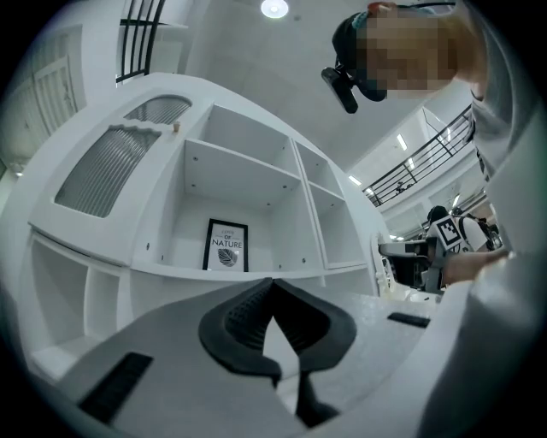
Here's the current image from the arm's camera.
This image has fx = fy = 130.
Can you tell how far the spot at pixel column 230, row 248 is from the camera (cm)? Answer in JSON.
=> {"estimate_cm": 45.3}
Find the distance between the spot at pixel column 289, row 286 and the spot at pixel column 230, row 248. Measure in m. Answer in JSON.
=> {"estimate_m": 0.398}
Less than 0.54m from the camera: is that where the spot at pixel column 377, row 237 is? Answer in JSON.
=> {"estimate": false}
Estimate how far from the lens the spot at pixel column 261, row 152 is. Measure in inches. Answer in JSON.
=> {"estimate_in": 25.8}
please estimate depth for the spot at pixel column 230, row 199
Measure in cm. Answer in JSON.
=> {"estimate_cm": 51.9}
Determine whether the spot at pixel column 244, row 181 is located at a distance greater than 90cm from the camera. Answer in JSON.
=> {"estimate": false}
